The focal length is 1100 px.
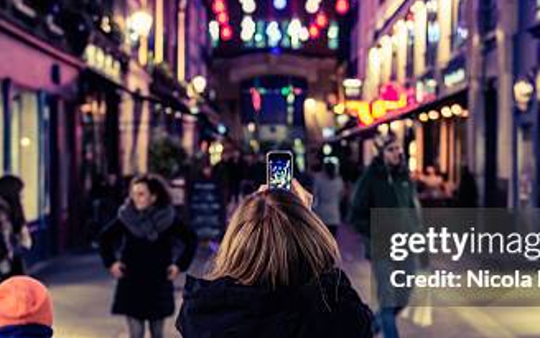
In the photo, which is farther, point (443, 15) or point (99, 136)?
point (443, 15)

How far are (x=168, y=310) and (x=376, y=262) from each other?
2048mm

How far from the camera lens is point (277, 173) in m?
4.19

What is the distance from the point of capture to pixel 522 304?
1378 centimetres

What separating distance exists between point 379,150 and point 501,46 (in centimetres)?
1292

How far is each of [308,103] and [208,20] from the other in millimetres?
10417

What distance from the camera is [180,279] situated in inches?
653

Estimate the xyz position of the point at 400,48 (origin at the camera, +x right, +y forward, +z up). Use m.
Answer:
(4.72, 39.52, 4.33)

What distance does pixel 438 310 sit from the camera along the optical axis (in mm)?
13212

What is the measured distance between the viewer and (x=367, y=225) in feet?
31.5

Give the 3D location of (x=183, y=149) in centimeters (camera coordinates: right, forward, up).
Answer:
(-201, 2559, 46)

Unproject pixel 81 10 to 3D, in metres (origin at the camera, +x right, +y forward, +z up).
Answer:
(-3.62, 21.08, 3.03)

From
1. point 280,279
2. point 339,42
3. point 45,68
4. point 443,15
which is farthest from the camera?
point 339,42

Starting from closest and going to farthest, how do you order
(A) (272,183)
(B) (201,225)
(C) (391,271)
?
(A) (272,183)
(C) (391,271)
(B) (201,225)

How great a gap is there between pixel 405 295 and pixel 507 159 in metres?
12.8

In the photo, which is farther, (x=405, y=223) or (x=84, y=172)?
(x=84, y=172)

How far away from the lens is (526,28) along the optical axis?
2045 cm

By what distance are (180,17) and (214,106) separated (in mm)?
25702

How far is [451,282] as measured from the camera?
15.5m

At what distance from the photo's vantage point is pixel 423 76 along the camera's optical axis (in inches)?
1306

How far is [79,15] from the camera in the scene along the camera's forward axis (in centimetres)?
2046

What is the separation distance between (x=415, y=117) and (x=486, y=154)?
901cm
